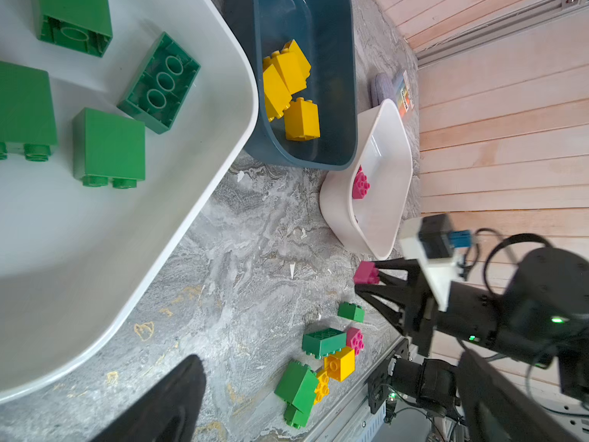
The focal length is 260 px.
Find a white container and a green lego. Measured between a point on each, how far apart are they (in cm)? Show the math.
White container: at (364, 216), depth ≈ 48.9 cm
Green lego: at (107, 136), depth ≈ 16.4 cm
Difference across the image ≈ 21.3 cm
Depth difference = 48.9 − 16.4 = 32.5 cm
Total distance = √(difference across the image² + depth difference²) = √(21.3² + 32.5²) = 38.9 cm
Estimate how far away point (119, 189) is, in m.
0.188
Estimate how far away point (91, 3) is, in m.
0.159
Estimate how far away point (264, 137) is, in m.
0.234
